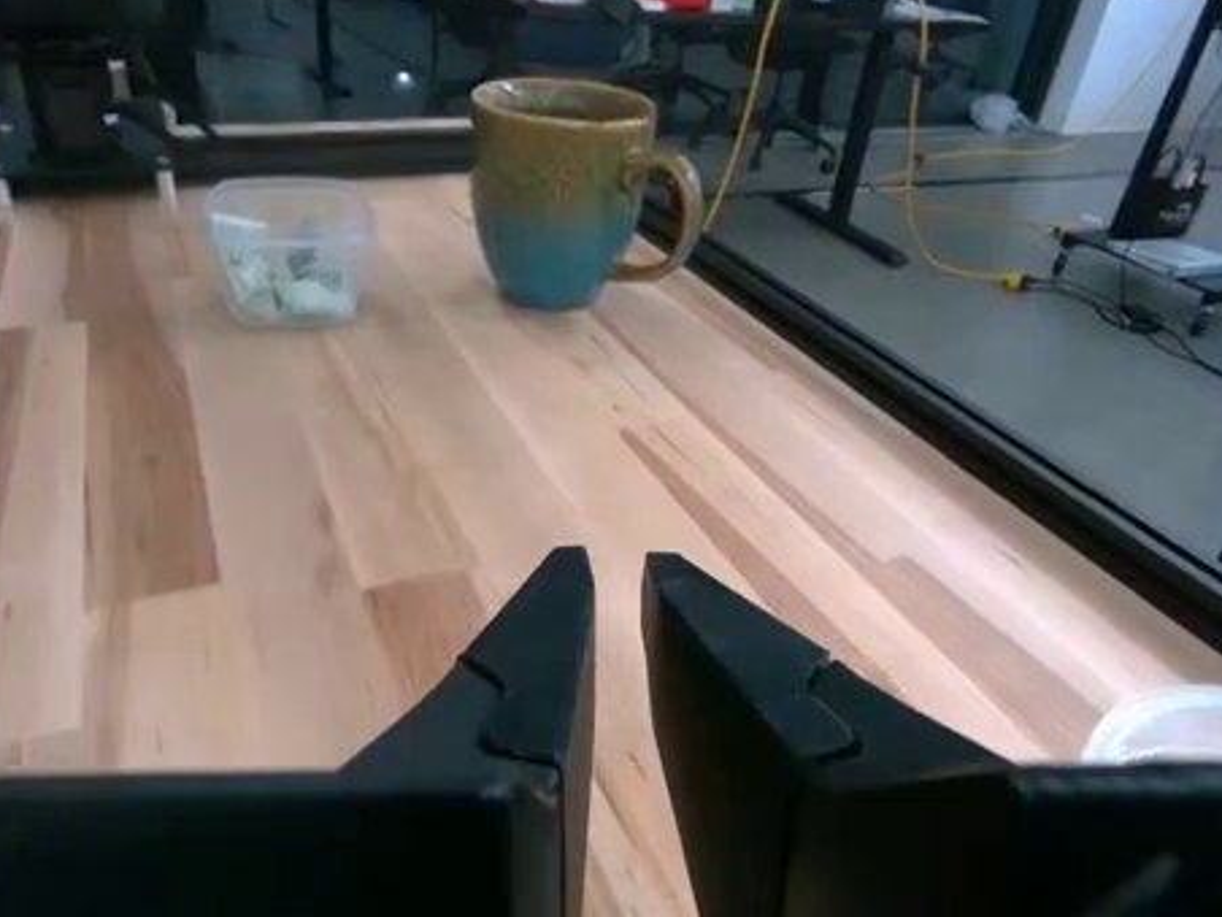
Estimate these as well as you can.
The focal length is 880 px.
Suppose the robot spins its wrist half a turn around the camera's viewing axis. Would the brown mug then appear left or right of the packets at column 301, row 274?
Left.
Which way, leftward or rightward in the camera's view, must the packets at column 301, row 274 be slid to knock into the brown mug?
Rightward.
